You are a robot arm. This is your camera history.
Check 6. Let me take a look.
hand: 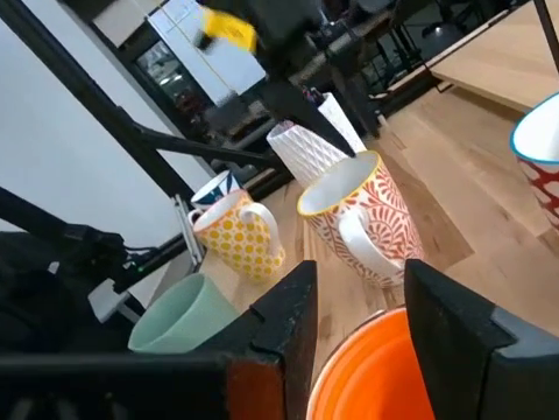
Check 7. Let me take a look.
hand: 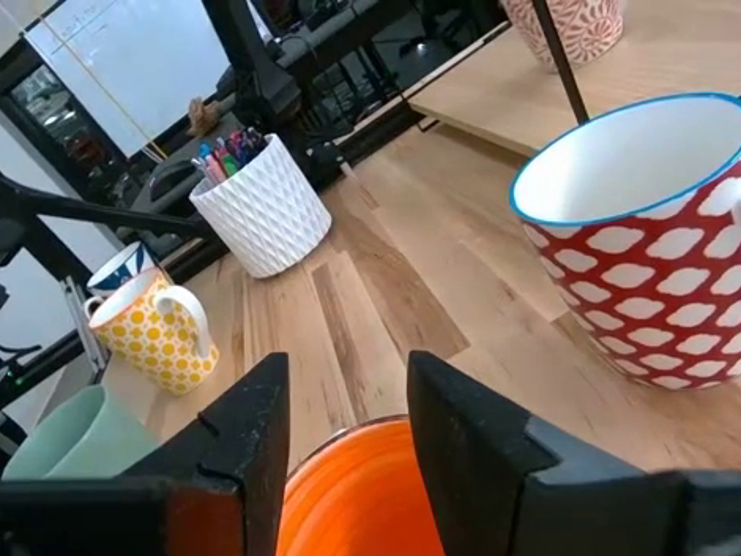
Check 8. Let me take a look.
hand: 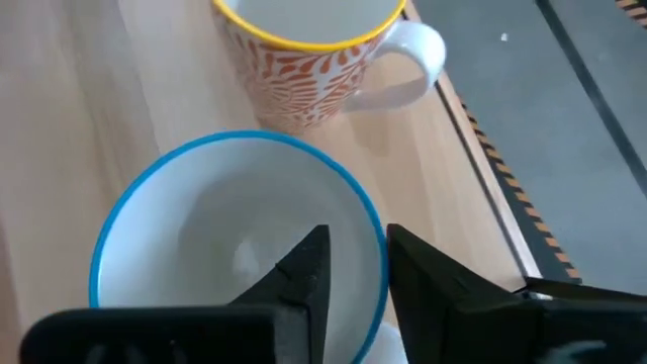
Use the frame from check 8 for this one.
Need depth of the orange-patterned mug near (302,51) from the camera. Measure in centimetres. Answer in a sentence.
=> Seen from the camera, the orange-patterned mug near (302,51) lies at a depth of 11.6cm.
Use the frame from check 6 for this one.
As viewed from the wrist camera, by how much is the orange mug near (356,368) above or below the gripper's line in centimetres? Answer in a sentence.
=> The vertical component of the orange mug near (356,368)'s offset from the gripper axis, in the wrist image, is 7.4cm down.
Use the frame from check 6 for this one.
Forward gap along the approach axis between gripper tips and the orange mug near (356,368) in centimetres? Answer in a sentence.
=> The fingertips would draw even with the orange mug near (356,368) after a forward move of 4.3cm.
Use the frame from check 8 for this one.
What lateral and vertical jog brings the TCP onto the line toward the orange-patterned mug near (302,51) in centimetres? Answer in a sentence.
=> Getting the TCP in line with the orange-patterned mug near (302,51) takes 2.0cm left and 5.9cm up.
